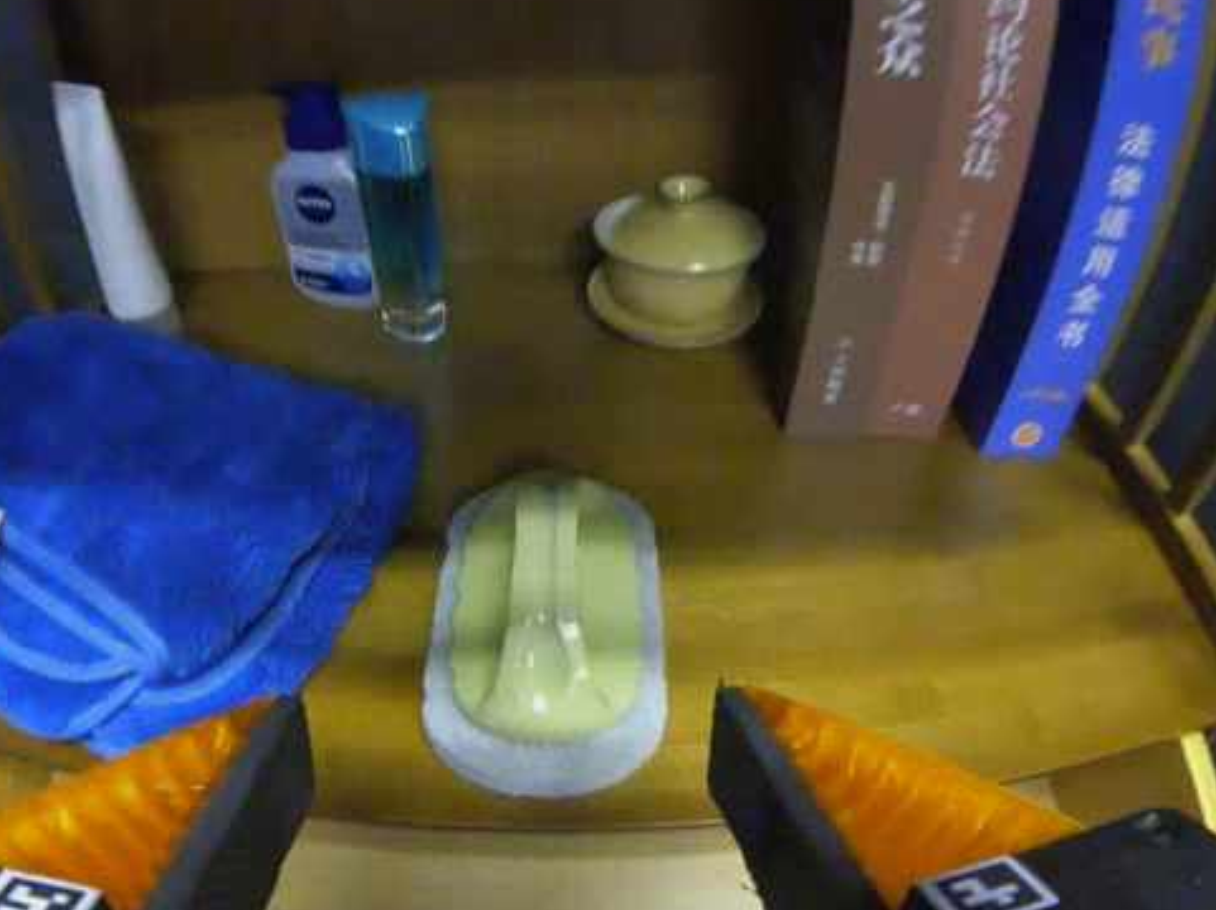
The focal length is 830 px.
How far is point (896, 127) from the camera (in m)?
0.25
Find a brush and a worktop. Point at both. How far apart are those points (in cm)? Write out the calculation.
Brush: at (544, 638), depth ≈ 21.2 cm
Worktop: at (898, 572), depth ≈ 27.8 cm
Offset in the image plane ≈ 13.5 cm
Depth offset = 27.8 − 21.2 = 6.6 cm
Total distance = √(offset in the image plane² + depth offset²) = √(13.5² + 6.6²) = 15.0 cm
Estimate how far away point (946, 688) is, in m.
0.23
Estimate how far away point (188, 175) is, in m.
0.44
